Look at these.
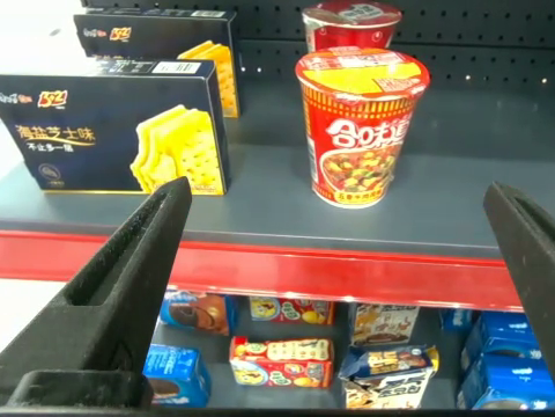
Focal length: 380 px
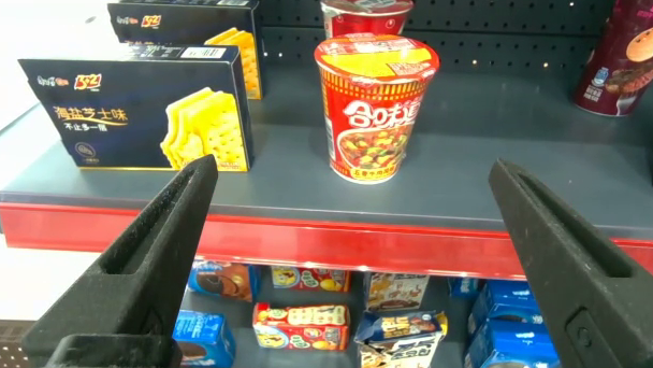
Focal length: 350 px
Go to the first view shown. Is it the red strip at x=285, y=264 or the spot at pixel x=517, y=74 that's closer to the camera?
The red strip at x=285, y=264
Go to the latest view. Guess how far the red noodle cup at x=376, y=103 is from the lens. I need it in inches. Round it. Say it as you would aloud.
Nine inches
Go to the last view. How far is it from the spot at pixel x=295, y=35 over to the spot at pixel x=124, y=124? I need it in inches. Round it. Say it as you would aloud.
Ten inches
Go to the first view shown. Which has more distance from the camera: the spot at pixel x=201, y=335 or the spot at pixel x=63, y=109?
The spot at pixel x=201, y=335
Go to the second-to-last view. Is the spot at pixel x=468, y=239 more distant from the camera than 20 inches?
No
